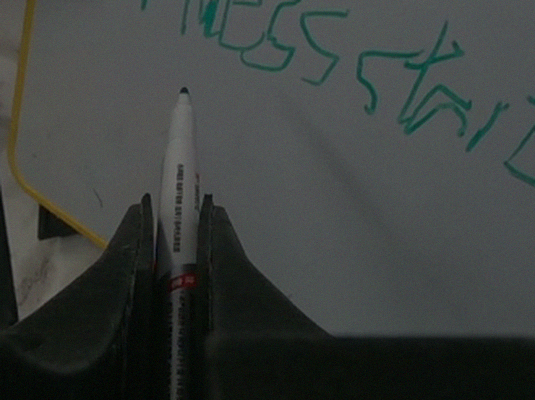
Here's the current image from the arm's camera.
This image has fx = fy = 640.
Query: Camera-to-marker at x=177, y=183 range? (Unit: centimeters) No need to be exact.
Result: 15
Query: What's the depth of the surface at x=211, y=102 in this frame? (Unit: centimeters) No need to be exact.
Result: 32
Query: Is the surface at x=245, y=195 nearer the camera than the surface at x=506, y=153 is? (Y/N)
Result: N
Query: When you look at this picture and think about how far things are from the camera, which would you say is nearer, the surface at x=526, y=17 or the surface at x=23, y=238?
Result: surface at x=526, y=17
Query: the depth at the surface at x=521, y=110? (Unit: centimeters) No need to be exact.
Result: 25
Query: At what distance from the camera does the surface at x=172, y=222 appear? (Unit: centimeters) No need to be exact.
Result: 14
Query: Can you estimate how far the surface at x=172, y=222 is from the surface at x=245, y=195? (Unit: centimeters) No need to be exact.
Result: 20
